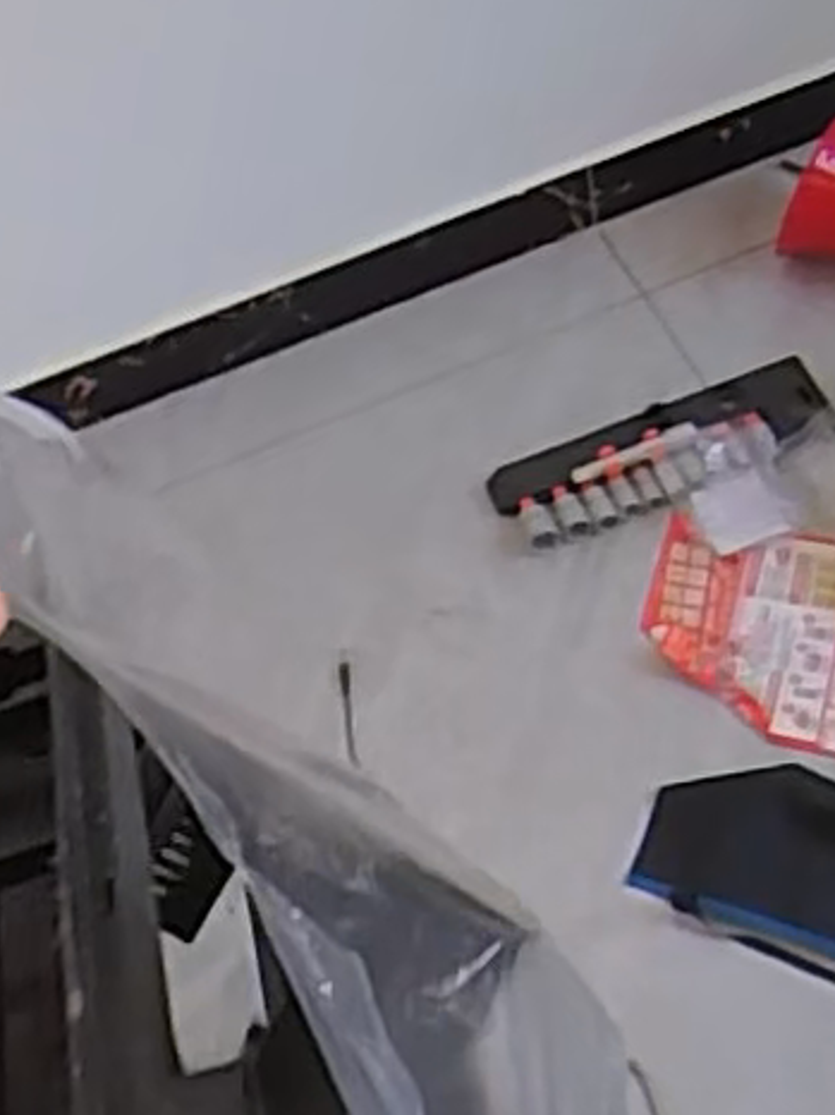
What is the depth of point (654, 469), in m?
1.404
